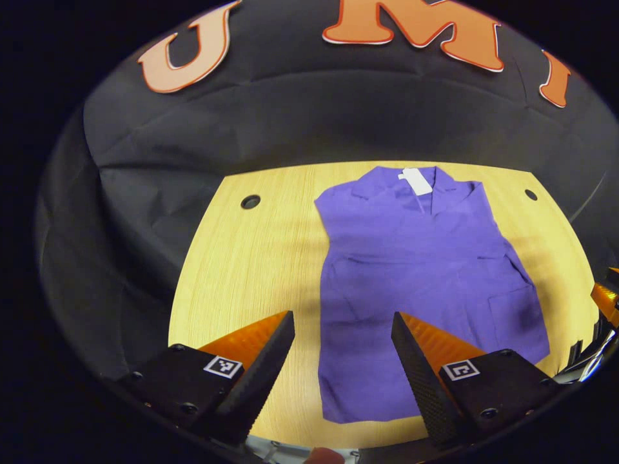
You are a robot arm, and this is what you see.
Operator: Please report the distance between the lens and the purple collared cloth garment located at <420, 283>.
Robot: 12.3in
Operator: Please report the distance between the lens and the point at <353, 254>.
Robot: 15.1in
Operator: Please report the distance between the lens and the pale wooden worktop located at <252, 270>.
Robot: 16.3in
